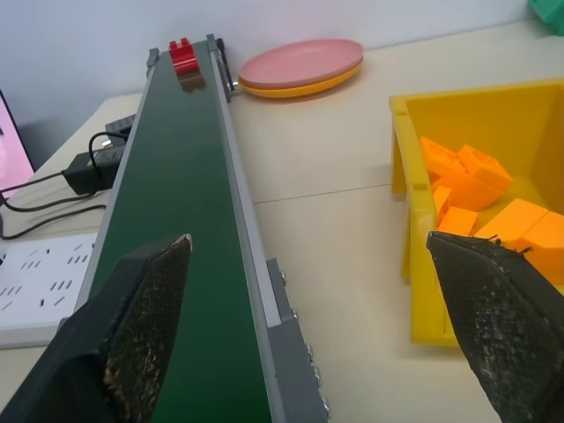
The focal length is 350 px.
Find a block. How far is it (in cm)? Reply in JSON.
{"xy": [509, 225], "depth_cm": 22.7}
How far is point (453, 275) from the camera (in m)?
0.088
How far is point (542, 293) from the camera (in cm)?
6.3
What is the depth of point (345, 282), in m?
0.253
